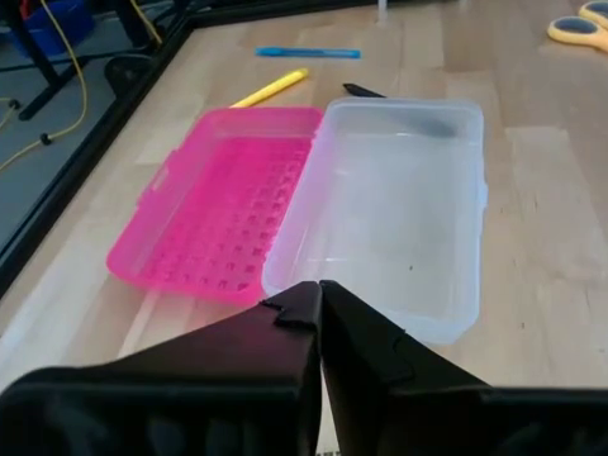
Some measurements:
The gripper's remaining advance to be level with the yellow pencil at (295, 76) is 434 mm.
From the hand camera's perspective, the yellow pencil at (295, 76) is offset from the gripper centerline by 63 mm up.
